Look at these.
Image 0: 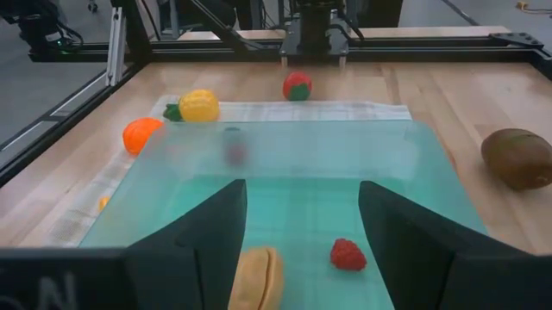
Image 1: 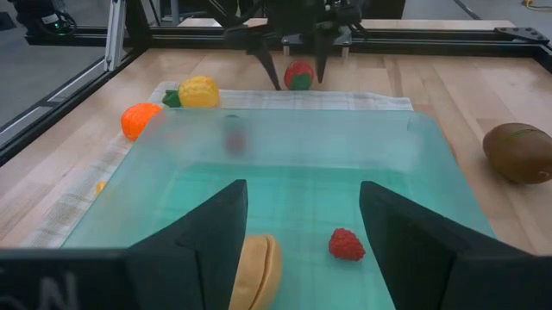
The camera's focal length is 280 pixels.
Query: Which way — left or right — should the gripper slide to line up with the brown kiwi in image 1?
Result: Right.
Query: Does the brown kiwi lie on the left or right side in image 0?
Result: Right.
